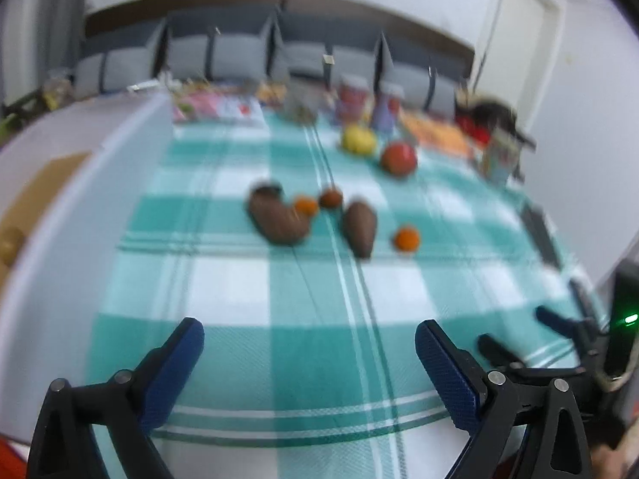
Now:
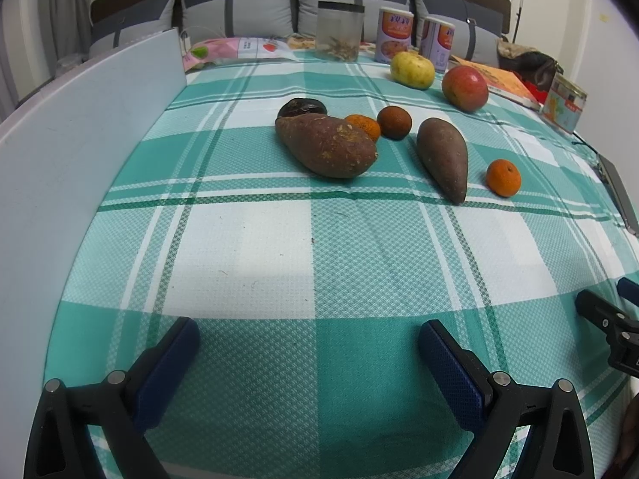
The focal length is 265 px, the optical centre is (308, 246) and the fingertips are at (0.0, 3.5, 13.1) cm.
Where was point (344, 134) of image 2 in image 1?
[290, 217]
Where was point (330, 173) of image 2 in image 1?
[280, 241]
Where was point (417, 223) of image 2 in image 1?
[333, 272]
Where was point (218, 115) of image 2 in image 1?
[203, 179]
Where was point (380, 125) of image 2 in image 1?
[320, 200]
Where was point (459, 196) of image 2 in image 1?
[366, 255]
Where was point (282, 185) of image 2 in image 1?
[251, 244]
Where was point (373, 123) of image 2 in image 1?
[312, 205]
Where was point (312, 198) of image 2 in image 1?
[269, 255]
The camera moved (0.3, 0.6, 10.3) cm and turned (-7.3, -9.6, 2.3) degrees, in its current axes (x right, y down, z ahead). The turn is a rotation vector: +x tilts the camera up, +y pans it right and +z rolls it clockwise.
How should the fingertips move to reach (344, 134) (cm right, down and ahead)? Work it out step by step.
Match in image 1: (290, 217)
Lens distortion: too large to triangulate
Depth by eye: about 14.6 cm
Right of the camera: about 2.1 cm
Down from the camera: about -6.6 cm
Offset = (right, down, depth) - fingertips = (2.1, -6.6, 14.6) - (0.0, 3.5, 13.1) = (2.1, -10.1, 1.5) cm
Would closing now pinch that exact spot? no
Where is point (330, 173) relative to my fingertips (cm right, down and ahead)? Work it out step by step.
Match in image 1: (280, 241)
Lens distortion: small
Without the rotation = (280, 241) rotated by (7.3, 9.6, -2.3) degrees = (324, 207)
Shift in y = 207 - 173 = 34 px
Pixels from centre = 207 - 246 = -39 px
Depth = (focal length * move down - pixels from centre * move ahead) / shift = (265 * 0.6 - (-39) * 10.3) / 34 = (159 - (-401.7)) / 34 = 560.7 / 34 = 16.5 cm
Right of the camera = (x - centre x) * depth / focal length = (330 - 308) * 16.5 / 265 = 1.4 cm
Down from the camera = (y - centre y) * depth / focal length = (173 - 246) * 16.5 / 265 = -4.5 cm
Offset = (right, down, depth) - fingertips = (1.4, -4.5, 16.5) - (0.0, 3.5, 13.1) = (1.4, -8.0, 3.4) cm
Would closing now pinch that exact spot? no
